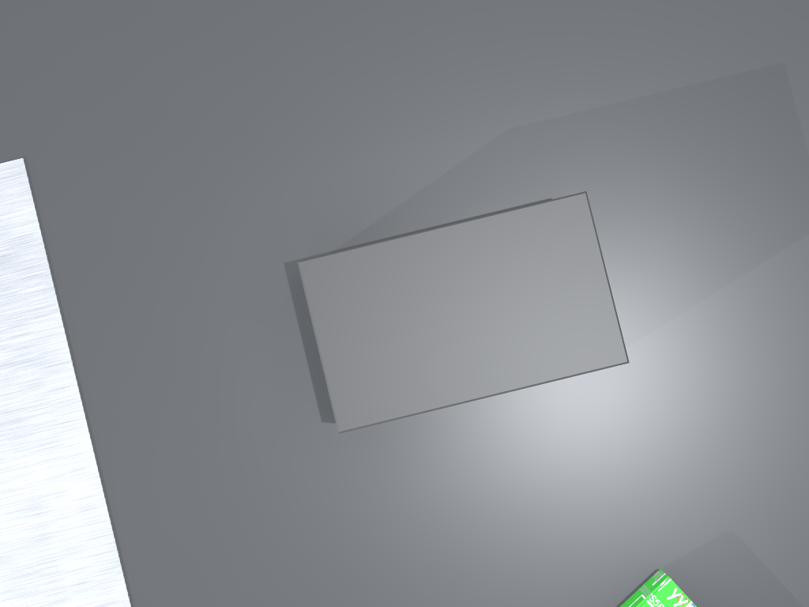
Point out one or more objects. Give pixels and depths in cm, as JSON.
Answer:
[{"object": "box", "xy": [462, 312], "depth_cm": 39.3}]

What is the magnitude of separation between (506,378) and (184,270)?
15.2 centimetres

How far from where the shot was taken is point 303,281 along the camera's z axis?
1.292 feet

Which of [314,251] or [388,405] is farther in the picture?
[314,251]

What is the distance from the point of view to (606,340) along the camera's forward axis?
0.39m

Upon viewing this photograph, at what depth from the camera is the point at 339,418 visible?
39.2 cm

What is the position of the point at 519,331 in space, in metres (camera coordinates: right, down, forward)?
(0.046, 0.011, 0.393)

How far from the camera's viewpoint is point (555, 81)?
44.1cm

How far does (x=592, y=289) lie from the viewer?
15.50 inches

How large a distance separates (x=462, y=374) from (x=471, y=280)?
3.7 centimetres

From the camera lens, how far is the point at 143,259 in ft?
1.44

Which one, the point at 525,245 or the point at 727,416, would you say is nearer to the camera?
the point at 525,245

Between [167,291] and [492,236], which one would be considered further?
[167,291]

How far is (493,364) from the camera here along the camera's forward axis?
0.39m

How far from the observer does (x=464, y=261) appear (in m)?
0.39

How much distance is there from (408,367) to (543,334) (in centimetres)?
5.5

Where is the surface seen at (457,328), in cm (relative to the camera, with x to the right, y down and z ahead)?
(2.1, 1.0, 39.3)

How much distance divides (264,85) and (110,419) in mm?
162
